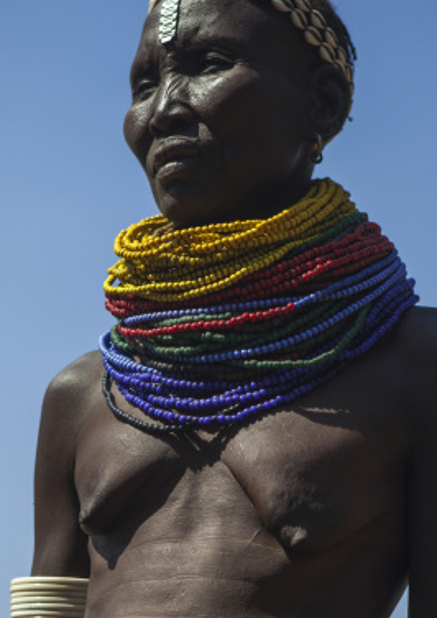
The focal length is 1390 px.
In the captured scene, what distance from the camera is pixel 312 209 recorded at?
152 inches

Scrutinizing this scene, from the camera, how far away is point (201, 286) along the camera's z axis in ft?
12.2

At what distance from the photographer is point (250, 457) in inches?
137

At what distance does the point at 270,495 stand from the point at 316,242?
30.7 inches

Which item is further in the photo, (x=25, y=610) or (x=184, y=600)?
(x=25, y=610)

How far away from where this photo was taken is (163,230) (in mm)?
3991

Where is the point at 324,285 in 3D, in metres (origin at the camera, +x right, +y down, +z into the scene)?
(0.28, -0.06, 3.74)

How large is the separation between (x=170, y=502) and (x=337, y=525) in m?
0.47

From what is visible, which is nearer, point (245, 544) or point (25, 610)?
point (245, 544)

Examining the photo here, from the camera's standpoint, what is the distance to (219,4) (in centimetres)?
402

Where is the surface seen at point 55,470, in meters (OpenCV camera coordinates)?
(-0.48, 0.48, 4.09)

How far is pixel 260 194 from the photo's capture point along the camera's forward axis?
13.1 ft

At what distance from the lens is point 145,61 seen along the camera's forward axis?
13.4ft

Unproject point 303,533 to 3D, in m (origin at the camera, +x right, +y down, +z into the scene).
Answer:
(0.20, 0.54, 3.30)

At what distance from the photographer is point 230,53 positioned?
13.0 feet

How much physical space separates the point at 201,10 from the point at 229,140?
0.41 metres

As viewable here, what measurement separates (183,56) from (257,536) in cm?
142

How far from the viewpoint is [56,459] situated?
4093 millimetres

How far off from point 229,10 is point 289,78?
25 centimetres

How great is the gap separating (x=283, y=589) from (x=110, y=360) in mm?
930

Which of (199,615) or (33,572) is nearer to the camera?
(199,615)
